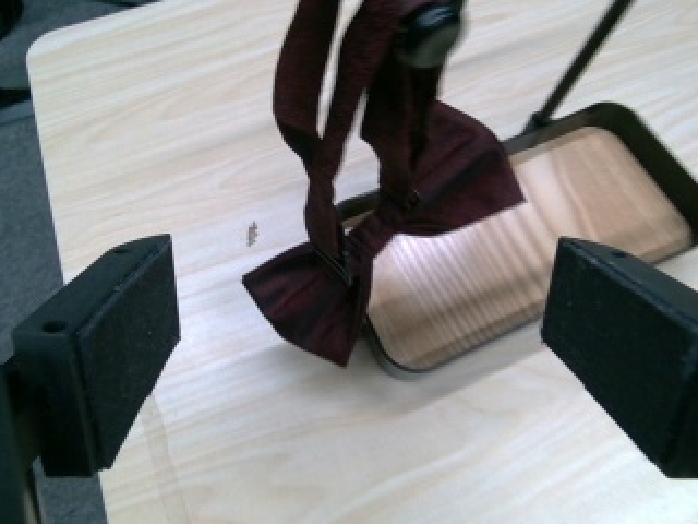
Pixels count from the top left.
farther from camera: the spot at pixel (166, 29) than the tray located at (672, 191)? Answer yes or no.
Yes
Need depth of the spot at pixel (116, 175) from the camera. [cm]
Around 29.5 cm.
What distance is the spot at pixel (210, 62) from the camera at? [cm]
It's roughly 33.4 cm from the lens.
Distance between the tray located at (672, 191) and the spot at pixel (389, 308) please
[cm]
Looks like 18.0 cm.
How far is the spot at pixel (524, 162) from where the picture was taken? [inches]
The spot at pixel (524, 162) sits about 11.5 in away.
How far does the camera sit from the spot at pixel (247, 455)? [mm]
Roughly 231 mm from the viewpoint.
